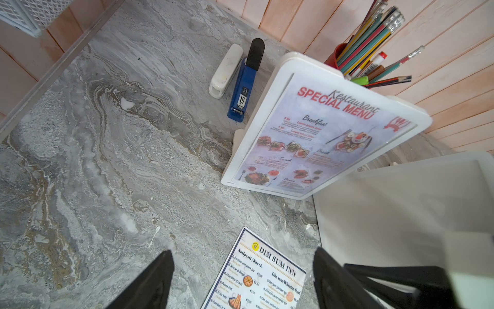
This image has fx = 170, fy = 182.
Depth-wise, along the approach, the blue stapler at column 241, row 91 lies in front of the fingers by 0.268m.
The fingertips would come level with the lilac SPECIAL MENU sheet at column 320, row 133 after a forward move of 0.118m.
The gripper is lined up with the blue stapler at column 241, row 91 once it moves 0.002m to the left and 0.047m up.
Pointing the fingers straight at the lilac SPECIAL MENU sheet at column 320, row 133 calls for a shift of 0.086m to the right and 0.025m up.
